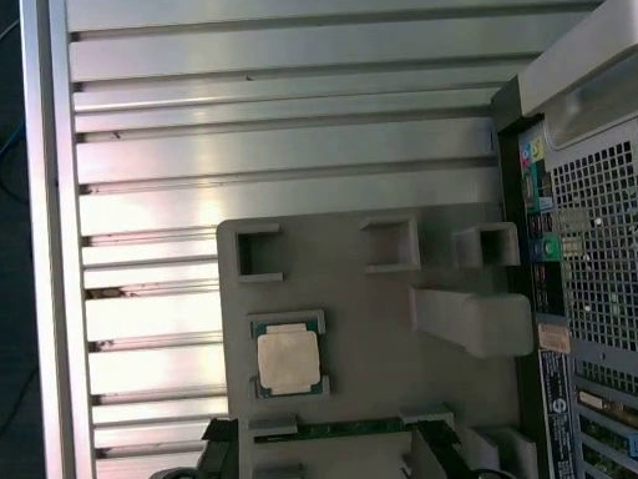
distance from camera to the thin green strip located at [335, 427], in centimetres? Estimated at 35.9 centimetres.
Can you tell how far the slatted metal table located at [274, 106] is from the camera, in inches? Its depth is about 14.9 inches.
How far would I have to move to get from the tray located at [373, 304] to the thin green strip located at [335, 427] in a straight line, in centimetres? My estimate is 9.3 centimetres.
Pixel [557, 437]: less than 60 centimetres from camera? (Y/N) Y
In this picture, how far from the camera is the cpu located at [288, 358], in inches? It's about 13.7 inches away.
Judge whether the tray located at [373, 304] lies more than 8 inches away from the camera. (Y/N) Y
